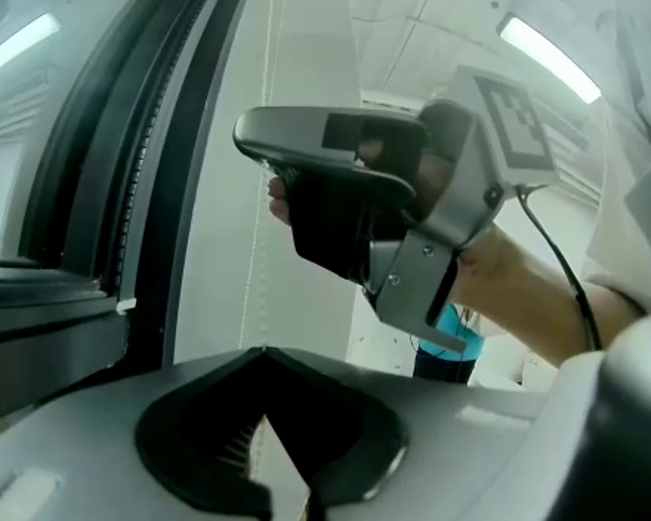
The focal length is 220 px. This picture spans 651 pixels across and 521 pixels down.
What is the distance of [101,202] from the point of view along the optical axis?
157mm

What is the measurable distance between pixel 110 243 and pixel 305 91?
0.346 meters

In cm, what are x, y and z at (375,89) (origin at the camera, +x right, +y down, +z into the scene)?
(55.9, -160.8, 184.5)

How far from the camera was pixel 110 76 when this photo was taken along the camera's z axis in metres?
0.152

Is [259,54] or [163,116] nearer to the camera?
[163,116]

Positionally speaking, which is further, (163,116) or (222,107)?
(222,107)

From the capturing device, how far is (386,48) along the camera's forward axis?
137.7 cm

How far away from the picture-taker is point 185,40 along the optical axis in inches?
7.18

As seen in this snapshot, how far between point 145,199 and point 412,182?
0.259 metres

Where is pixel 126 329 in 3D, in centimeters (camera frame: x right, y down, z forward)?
(-23.4, 9.2, 19.7)

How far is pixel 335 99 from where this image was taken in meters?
0.300

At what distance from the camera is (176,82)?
0.635 feet

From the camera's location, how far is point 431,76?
63.93 inches

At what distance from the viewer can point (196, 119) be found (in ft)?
0.744

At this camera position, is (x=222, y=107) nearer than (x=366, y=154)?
No

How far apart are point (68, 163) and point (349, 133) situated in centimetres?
32.5
